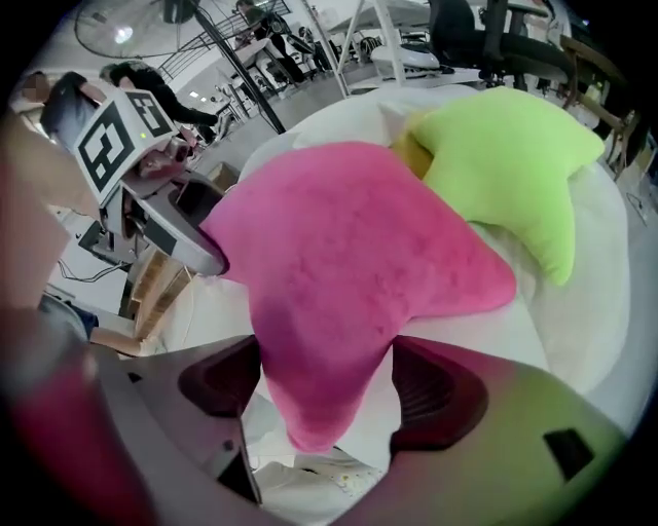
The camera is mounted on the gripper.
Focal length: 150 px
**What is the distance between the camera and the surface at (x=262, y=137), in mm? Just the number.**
924

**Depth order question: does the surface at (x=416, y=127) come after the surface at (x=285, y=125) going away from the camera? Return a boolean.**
False

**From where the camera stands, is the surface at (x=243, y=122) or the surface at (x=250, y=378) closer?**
surface at (x=250, y=378)

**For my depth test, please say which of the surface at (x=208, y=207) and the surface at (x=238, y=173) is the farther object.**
surface at (x=238, y=173)

